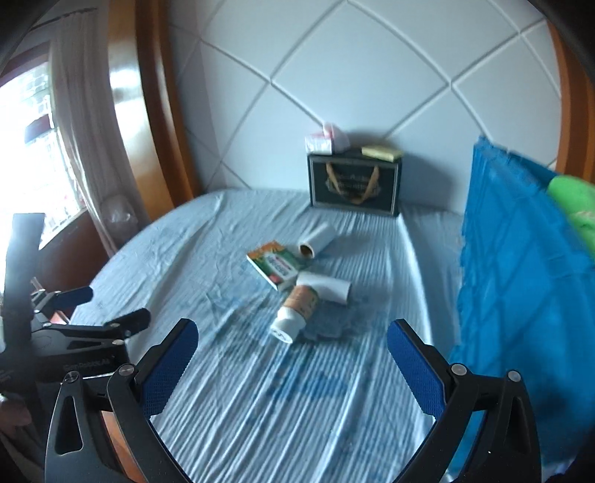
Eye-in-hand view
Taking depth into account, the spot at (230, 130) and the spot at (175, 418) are 94.7 cm apart.
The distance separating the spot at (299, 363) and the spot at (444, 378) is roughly 31.2 cm.
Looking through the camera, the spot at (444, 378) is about 6.1 cm away.
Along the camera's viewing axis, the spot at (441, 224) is 60.1 cm out.
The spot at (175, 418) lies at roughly 26.2 cm from the camera.
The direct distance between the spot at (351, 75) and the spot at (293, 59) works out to 20.4 cm.
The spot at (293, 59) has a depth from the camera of 55.4 cm.
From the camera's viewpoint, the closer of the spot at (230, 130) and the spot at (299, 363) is the spot at (299, 363).
